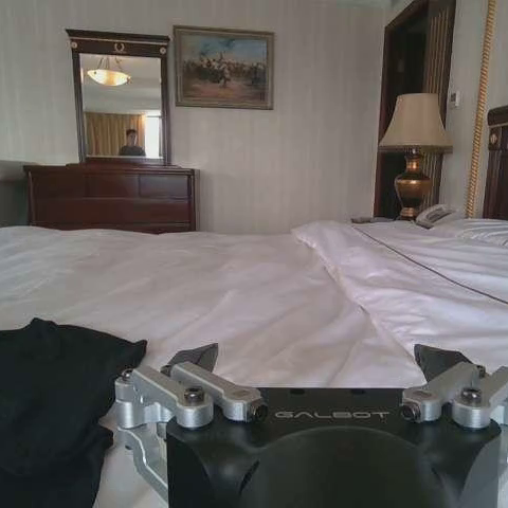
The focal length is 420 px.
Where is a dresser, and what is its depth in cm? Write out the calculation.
Location: (73, 196)
Edges: (29, 194), (196, 200)
Size in pixels = sqrt((196 - 29)^2 + (200 - 194)^2) = 167 px
Real size: about 116.2 cm
Depth = focal length * real size / size in pixels = 420 * 116.2 / 167 = 292.2 cm
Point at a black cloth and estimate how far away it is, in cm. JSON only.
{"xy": [38, 380], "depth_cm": 47.6}
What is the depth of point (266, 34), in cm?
338.1
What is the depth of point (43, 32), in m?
3.129
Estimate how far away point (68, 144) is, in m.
3.307
